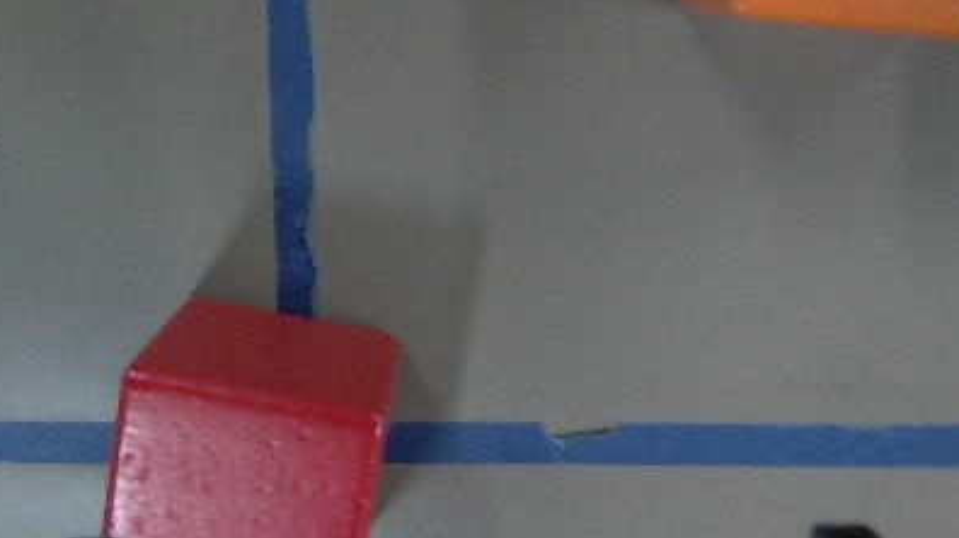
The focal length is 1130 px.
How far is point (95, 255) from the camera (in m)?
0.26
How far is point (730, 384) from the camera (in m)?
0.25
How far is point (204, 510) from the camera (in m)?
0.21
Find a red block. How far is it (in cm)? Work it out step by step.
Pixel: (255, 410)
Endpoints: (116, 448), (376, 495)
Apparent span = sqrt((376 - 116)^2 + (495 - 448)^2) = 264 px
Physical span ≈ 4.9 cm
Depth = focal length * physical span / apparent span = 1130 * 4.9 / 264 = 21.0 cm
